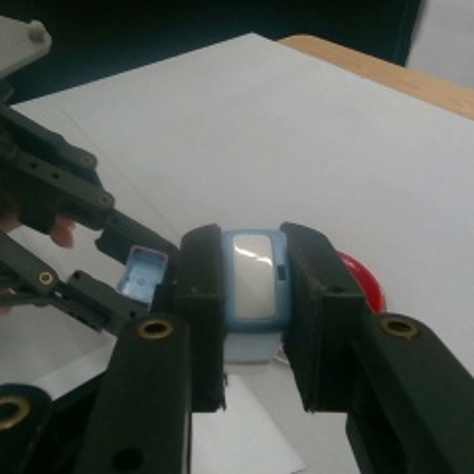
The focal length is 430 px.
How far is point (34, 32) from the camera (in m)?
0.145
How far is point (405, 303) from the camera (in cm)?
25.0
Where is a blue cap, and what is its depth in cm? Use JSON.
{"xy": [143, 273], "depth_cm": 18.2}
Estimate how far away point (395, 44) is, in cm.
133.6
